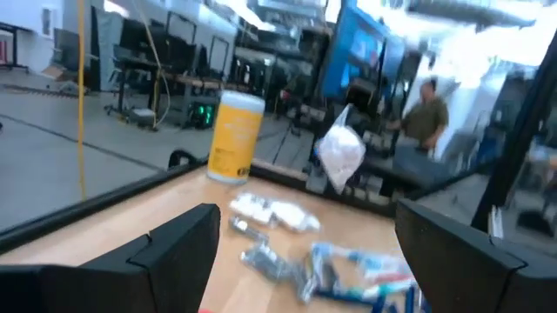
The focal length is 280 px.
Relative to the camera, the raised packet @ 339,152 sits at a depth of 38.6cm.
Taking depth into account, the raised packet @ 339,152 and pixel 301,231 are 22.4cm apart.
The photo places pixel 301,231 at a depth of 54.8cm.
The distance from the camera to pixel 181,35 minus the distance to pixel 309,105 comes out to 426.7cm.
Looking at pixel 380,231 and pixel 8,175, the one further back is pixel 8,175.
The distance between the lens and pixel 97,49 is 468.7cm.
